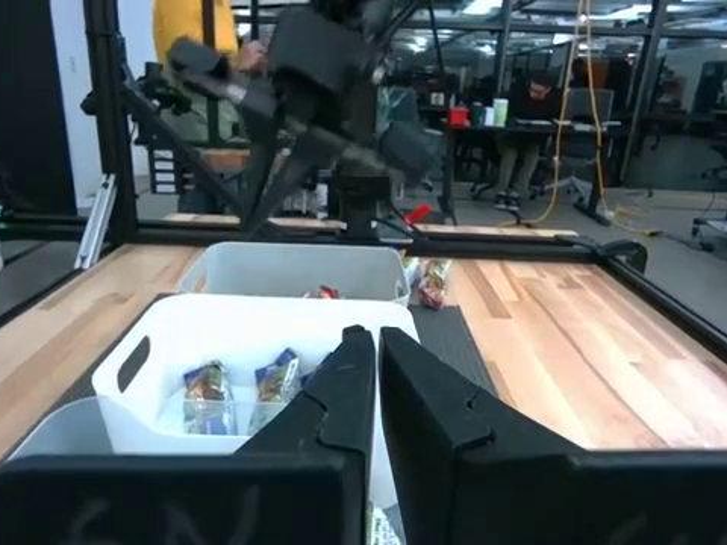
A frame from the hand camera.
Of pixel (x=505, y=264) and pixel (x=438, y=274), nearest the camera position is pixel (x=438, y=274).
Measured from the camera, pixel (x=558, y=300) is 62 cm away.
Measured from the camera, pixel (x=618, y=146) sits behind pixel (x=648, y=329) by 388 cm.
The distance from the camera to pixel (x=121, y=312) is 53 cm.
